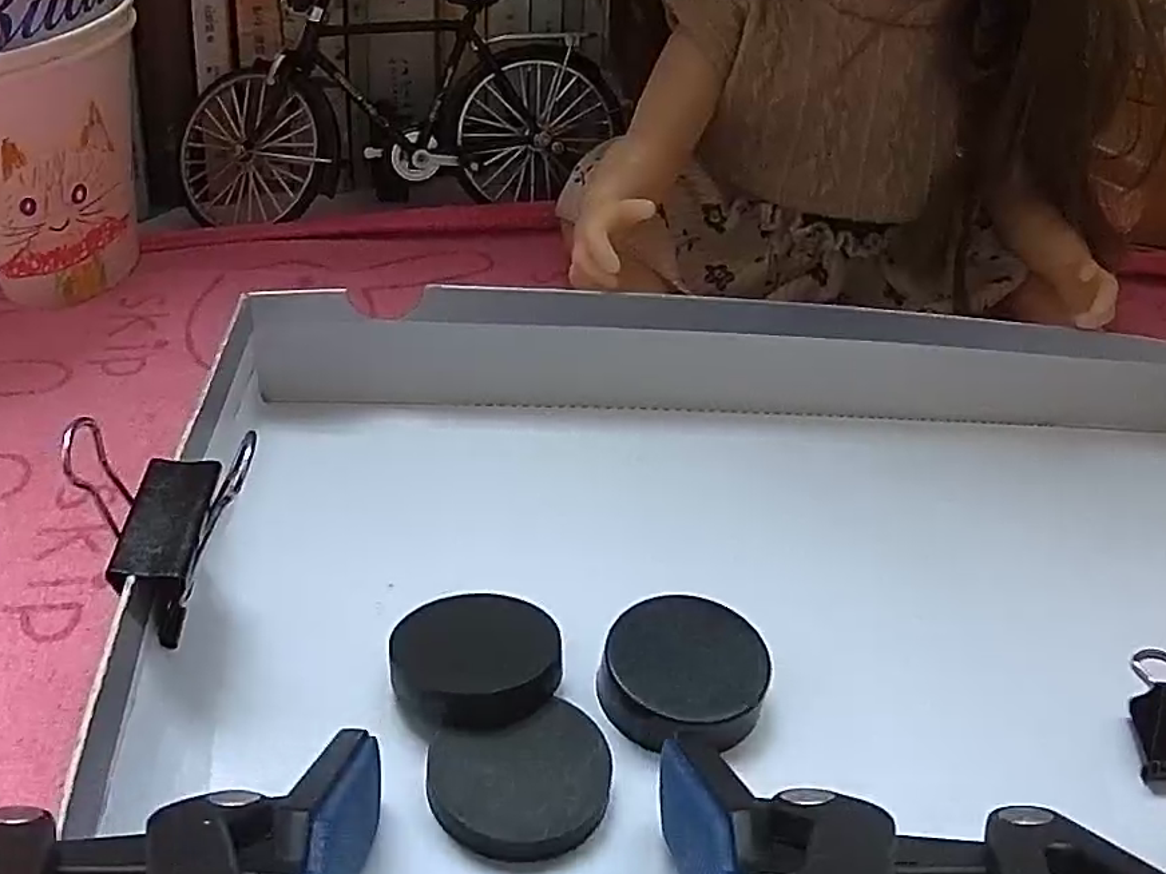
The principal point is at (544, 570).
In the camera's frame, with x right, y down, z forward, what is the (x, y, z) position of the black binder clip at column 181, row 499 in cm?
(-6.7, -0.3, 18.6)
The camera defines the axes x right, y down, z forward. What's the position of the black disc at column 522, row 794 relative to it in cm?
(-0.1, 5.0, 17.3)
Using a camera-centered coordinate system with x right, y down, z forward, where is the doll, in cm?
(11.3, -14.7, 27.7)
